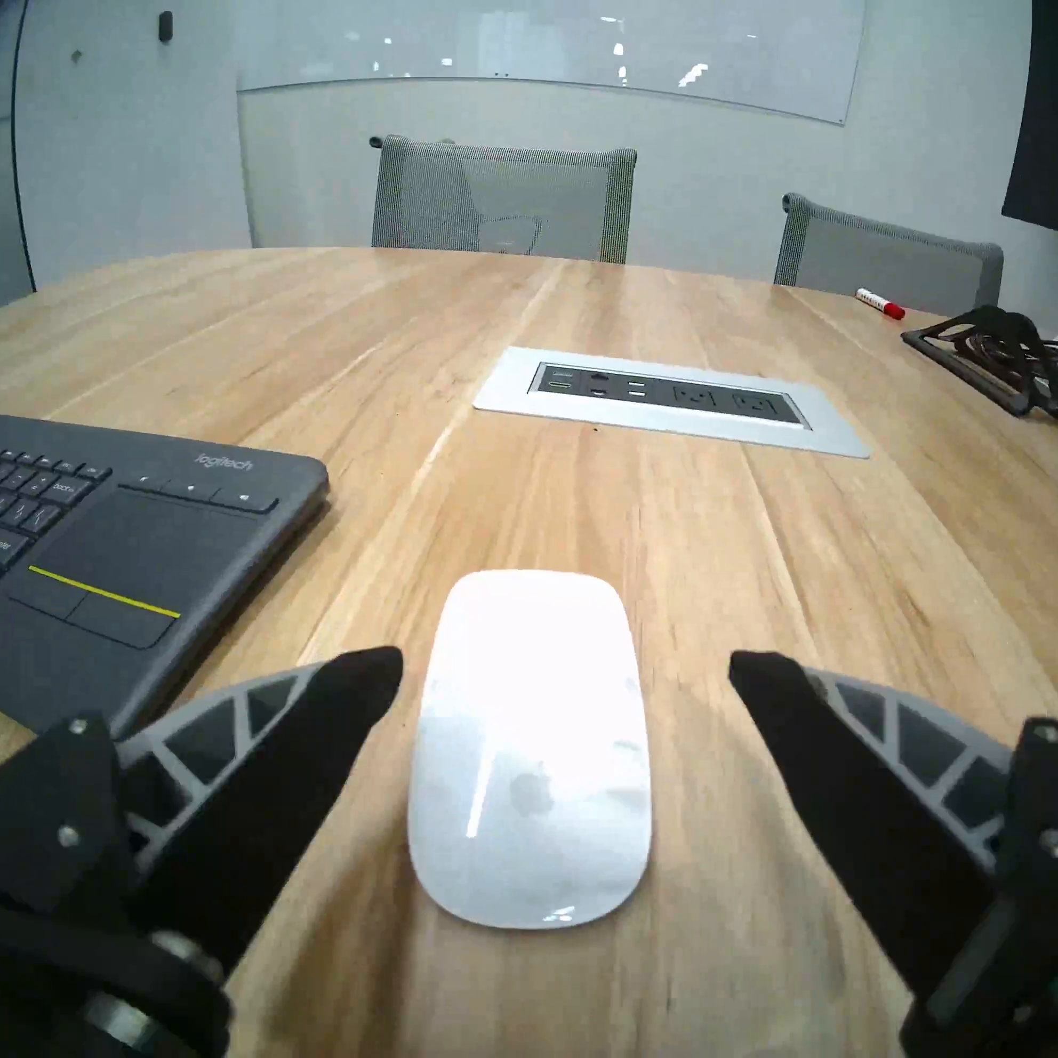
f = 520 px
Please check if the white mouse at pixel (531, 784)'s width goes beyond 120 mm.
No.
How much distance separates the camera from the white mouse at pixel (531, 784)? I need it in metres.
Approximately 0.124 m.
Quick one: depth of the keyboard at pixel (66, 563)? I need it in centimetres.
Roughly 15.4 cm from the viewpoint.
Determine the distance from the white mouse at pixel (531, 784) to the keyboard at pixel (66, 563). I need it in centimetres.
Estimated: 17.7 cm.
